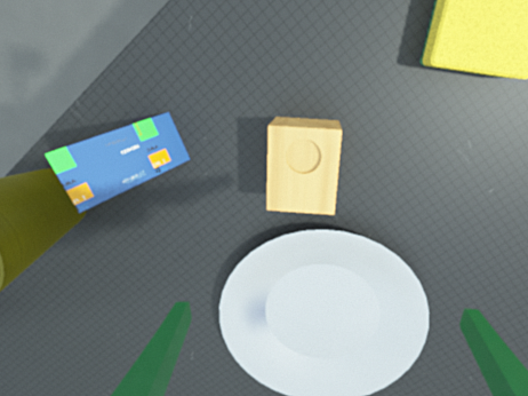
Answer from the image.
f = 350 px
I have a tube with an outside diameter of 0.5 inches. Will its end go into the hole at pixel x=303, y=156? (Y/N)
Y.
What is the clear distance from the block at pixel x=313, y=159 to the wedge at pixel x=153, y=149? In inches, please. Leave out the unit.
3.1
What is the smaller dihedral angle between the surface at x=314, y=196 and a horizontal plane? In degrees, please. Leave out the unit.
0
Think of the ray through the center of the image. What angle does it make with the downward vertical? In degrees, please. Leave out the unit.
23
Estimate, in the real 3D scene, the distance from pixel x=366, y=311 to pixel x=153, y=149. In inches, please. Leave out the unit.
10.2
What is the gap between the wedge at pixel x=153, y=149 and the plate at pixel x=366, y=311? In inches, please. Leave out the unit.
4.1
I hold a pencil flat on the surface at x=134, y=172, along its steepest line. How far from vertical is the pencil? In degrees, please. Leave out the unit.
32
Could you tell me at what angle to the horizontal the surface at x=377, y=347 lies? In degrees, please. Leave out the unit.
21
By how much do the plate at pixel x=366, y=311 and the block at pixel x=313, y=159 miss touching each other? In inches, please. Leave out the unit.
1.1
